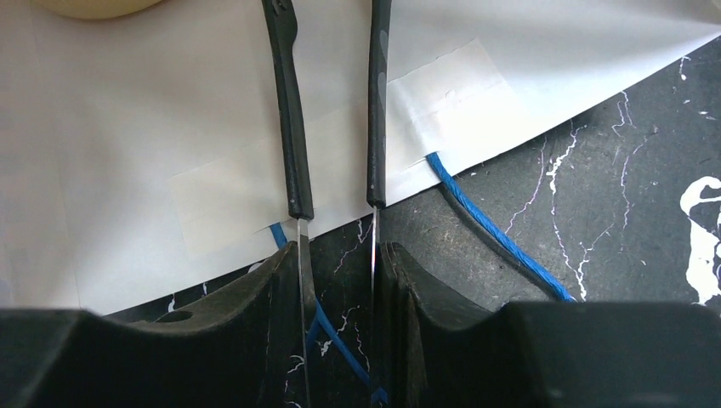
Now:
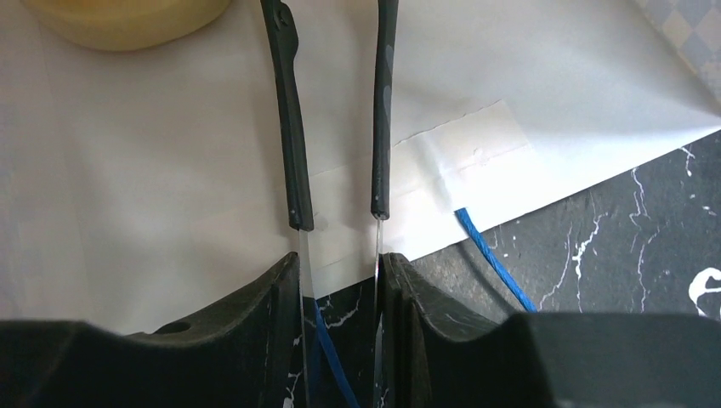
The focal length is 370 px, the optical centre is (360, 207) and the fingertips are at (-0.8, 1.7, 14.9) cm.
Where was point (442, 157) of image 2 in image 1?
[413, 103]
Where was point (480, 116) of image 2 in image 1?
[453, 58]
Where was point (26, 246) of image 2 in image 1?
[7, 196]
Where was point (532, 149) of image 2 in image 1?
[507, 86]
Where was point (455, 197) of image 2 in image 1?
[426, 142]
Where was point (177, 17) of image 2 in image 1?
out of view
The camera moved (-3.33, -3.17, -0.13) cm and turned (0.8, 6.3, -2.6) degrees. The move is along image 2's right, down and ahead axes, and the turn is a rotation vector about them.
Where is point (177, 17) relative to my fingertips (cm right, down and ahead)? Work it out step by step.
Same point in image 1: out of view, so can't triangulate
Estimated depth ≈ 16.3 cm
Right of the camera ≈ -8.2 cm
Down from the camera ≈ -8.5 cm
From the fingertips = (right, down, depth) − fingertips = (-8.2, -8.5, 16.3) − (-0.8, 1.7, 14.9) = (-7.4, -10.2, 1.4) cm
Between the fingers? no
